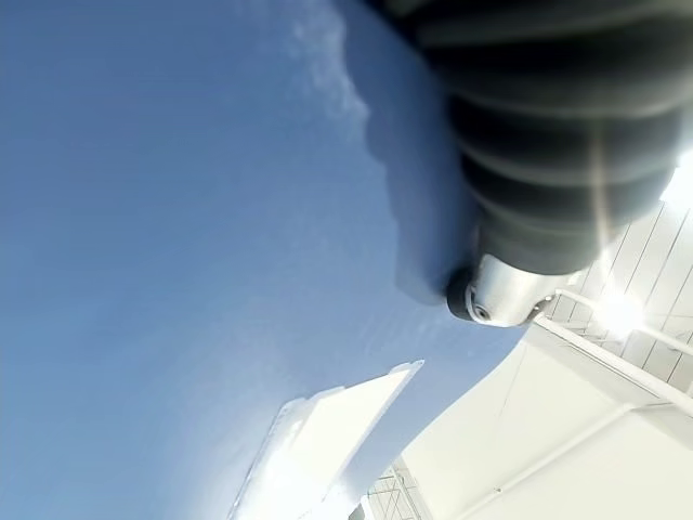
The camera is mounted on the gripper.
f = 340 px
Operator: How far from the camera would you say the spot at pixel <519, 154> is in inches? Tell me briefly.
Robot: Around 2.8 inches.
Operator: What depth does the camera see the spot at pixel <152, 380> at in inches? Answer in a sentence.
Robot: I'd say 3.3 inches.
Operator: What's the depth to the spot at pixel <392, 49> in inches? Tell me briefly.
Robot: Close to 2.5 inches.
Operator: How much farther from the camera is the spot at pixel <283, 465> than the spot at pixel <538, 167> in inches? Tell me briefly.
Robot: About 3.1 inches.
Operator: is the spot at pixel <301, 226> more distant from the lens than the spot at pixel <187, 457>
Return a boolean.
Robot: False
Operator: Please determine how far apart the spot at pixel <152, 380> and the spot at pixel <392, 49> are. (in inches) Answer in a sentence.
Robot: That's roughly 3.6 inches.
